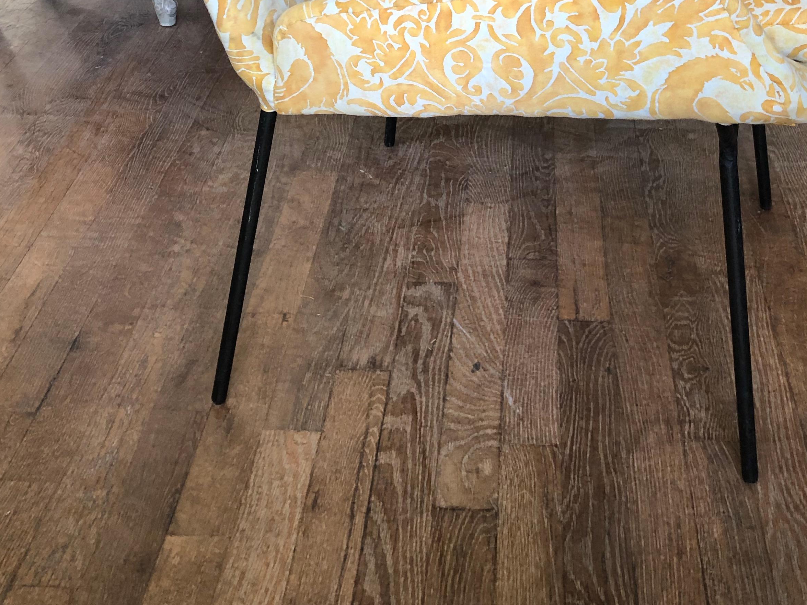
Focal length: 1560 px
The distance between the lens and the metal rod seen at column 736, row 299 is 145 centimetres.
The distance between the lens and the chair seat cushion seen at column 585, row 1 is 137 centimetres.
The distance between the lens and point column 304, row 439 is 154 centimetres.
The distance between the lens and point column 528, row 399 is 158 centimetres.
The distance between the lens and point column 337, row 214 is 188 centimetres.
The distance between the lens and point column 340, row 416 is 157 centimetres.
